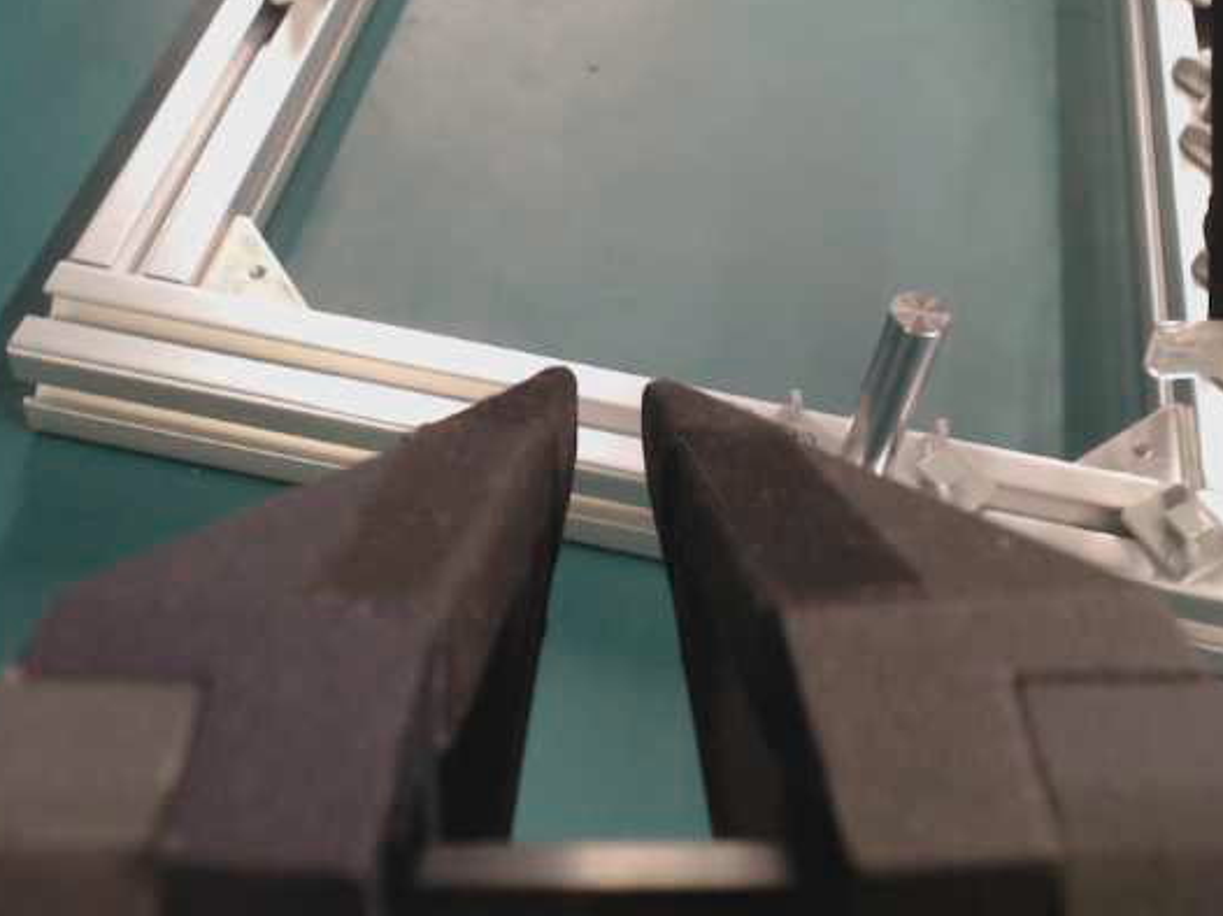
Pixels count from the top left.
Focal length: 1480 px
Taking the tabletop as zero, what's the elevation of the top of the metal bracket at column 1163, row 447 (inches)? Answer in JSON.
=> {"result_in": 1}
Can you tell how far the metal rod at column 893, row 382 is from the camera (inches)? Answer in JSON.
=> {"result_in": 12}
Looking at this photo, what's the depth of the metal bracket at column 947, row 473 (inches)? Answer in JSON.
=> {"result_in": 14}
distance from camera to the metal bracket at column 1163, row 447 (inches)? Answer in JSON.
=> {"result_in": 14}
